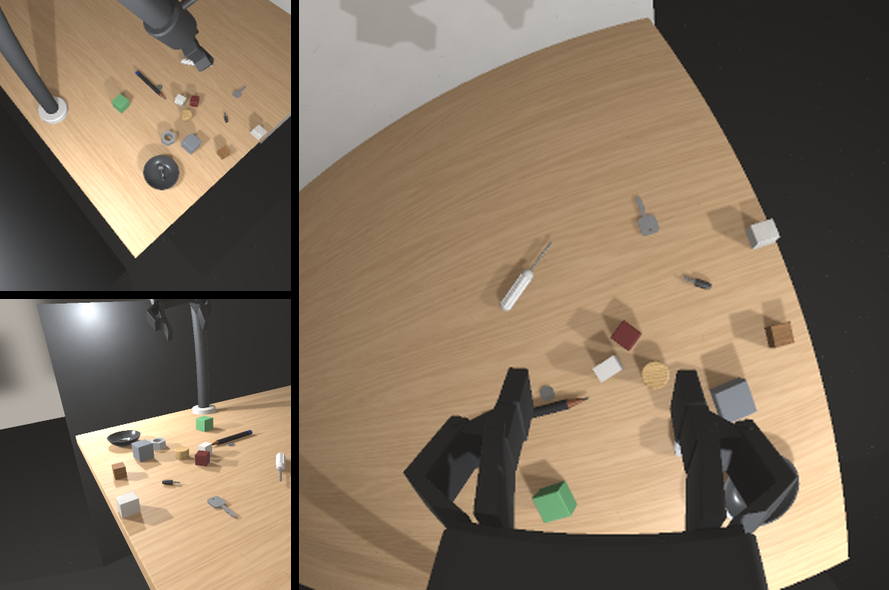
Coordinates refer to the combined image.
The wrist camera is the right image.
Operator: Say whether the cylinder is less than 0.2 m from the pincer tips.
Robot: no
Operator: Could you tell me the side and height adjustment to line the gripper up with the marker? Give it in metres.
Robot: left by 0.055 m, then down by 0.204 m
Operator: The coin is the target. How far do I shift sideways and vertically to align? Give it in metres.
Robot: left by 0.068 m, then down by 0.199 m
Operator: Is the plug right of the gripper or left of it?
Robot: right
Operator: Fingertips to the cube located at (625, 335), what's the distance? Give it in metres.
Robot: approx. 0.247 m
